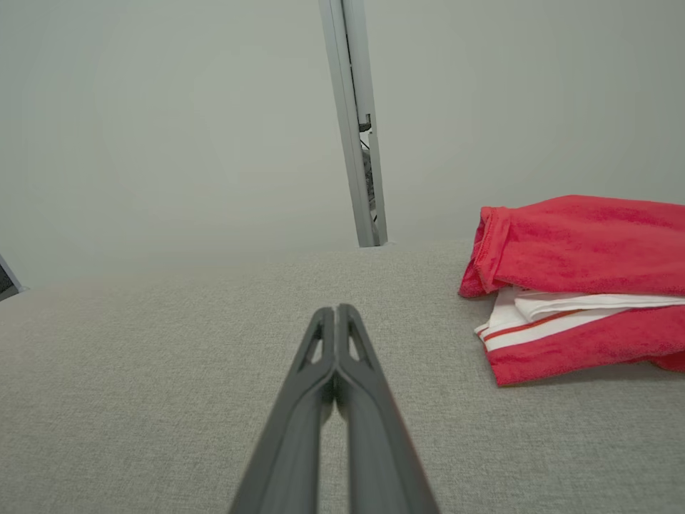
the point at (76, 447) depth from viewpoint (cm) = 24.9
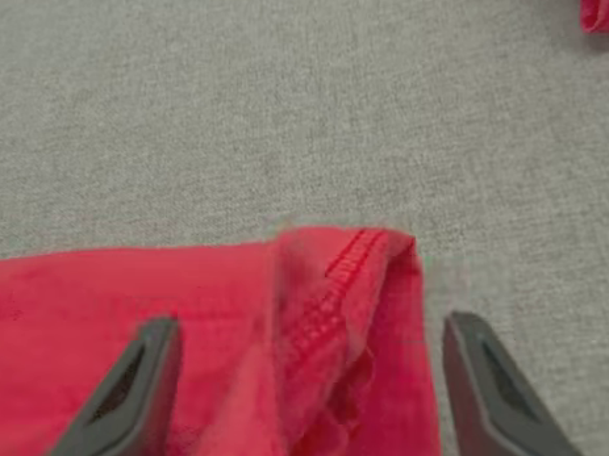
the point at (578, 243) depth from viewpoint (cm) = 15.8
